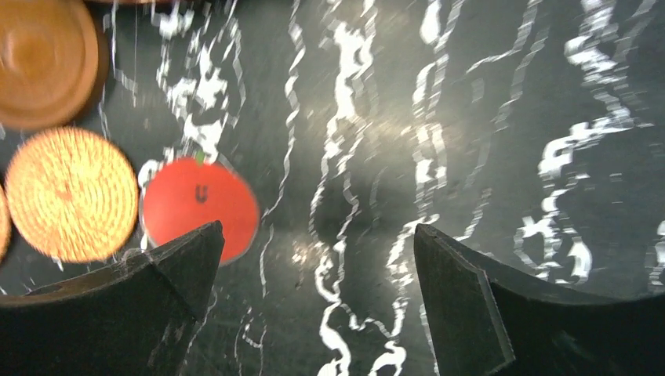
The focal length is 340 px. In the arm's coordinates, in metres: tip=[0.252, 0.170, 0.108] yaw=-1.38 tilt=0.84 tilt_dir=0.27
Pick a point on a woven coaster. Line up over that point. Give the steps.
Woven coaster: pixel (5, 223)
Spot straight below the gripper: (332, 211)
Gap right in the image ≈ -0.246 m
Gap up in the image ≈ -0.008 m
Image right, in the arm's axes = (cos(yaw), sin(yaw)) = (cos(-1.38), sin(-1.38)) = (0.190, -0.982)
Image up, in the arm's axes = (-sin(yaw), cos(yaw)) = (0.982, 0.190)
Move = gap right × image right + gap up × image up = -0.246 × (0.190, -0.982) + (-0.008) × (0.982, 0.190) = (-0.055, 0.240) m
Target = tip + move = (0.252, 0.170) + (-0.055, 0.240) = (0.197, 0.410) m
Length of the move = √((-0.055)² + 0.240²) = 0.246 m
Lined up to begin with (within 0.02 m)? 0.246 ≥ 0.02, so no
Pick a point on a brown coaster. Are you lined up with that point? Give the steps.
Brown coaster: pixel (72, 186)
Spot straight below the gripper: (332, 211)
Gap right in the image ≈ -0.190 m
Gap up in the image ≈ 0.019 m
Image right, in the arm's axes = (cos(yaw), sin(yaw)) = (cos(-1.38), sin(-1.38)) = (0.190, -0.982)
Image up, in the arm's axes = (-sin(yaw), cos(yaw)) = (0.982, 0.190)
Move = gap right × image right + gap up × image up = -0.190 × (0.190, -0.982) + 0.019 × (0.982, 0.190) = (-0.017, 0.190) m
Target = tip + move = (0.252, 0.170) + (-0.017, 0.190) = (0.235, 0.360) m
Length of the move = √((-0.017)² + 0.190²) = 0.191 m
Lined up (within 0.02 m)? 0.191 ≥ 0.02, so no
